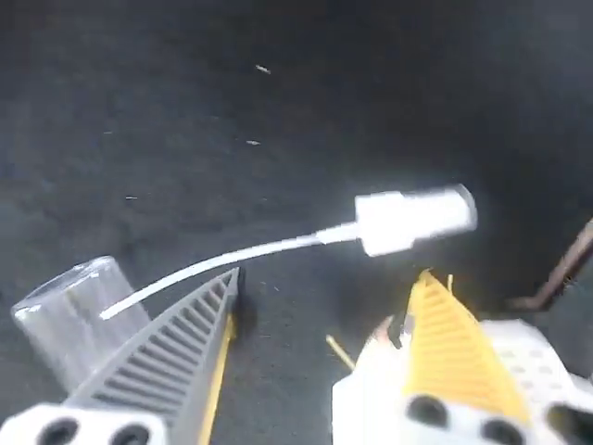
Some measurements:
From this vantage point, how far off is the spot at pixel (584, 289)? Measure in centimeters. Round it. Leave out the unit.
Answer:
18
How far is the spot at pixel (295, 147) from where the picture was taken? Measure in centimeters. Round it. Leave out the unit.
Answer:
18
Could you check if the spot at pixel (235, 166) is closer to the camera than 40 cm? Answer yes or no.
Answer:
Yes
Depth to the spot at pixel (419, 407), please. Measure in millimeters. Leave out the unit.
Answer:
78
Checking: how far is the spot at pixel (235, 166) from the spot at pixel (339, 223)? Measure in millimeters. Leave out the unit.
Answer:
53
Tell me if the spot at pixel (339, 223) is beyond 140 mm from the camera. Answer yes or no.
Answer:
Yes
